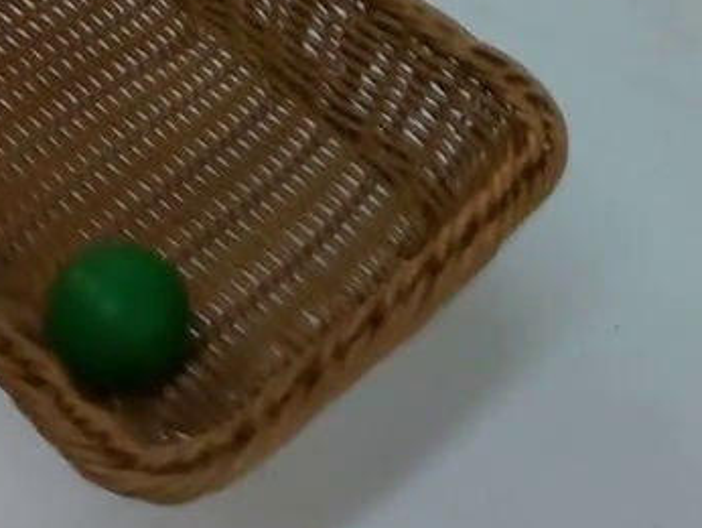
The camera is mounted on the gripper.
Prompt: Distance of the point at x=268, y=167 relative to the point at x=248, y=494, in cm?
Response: 14.0 centimetres

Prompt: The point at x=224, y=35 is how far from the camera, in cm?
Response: 57.5 centimetres

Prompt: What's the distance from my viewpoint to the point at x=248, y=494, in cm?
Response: 51.0 centimetres

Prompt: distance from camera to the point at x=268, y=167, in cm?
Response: 53.8 centimetres

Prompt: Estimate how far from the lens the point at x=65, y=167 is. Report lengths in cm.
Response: 53.0 centimetres

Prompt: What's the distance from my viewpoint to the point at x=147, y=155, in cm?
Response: 53.7 centimetres

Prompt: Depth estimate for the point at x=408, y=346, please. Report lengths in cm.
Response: 56.5 centimetres

